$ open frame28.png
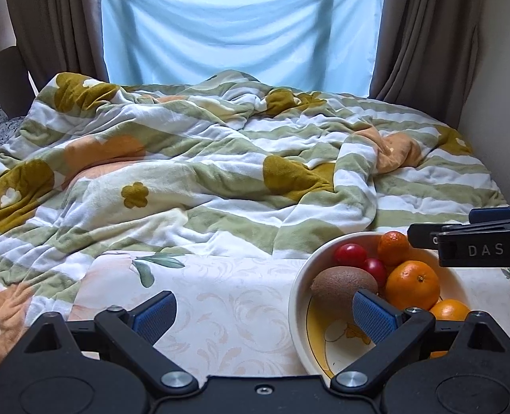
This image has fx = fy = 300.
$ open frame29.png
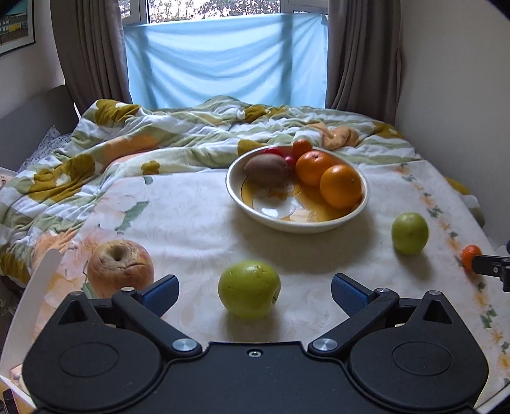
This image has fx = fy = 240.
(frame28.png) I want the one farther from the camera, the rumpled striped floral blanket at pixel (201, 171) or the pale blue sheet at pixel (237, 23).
pale blue sheet
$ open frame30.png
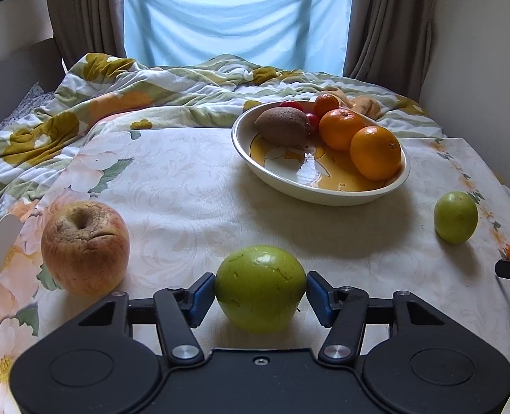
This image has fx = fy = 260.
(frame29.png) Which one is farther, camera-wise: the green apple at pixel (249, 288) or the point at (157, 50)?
point at (157, 50)
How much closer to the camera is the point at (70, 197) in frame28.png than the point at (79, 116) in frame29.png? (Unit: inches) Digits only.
21.6
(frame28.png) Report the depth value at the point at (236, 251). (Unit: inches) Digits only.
20.9
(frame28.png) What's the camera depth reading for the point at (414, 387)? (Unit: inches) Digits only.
2.0
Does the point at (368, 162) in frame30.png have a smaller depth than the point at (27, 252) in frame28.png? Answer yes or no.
yes
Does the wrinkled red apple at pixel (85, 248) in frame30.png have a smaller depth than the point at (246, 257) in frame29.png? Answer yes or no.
yes
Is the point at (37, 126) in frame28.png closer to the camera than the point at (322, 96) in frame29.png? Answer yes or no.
yes
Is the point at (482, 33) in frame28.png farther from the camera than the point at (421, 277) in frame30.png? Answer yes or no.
yes
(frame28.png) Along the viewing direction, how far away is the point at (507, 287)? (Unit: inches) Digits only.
11.0
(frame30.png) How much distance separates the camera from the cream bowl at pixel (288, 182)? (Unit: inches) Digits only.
8.0
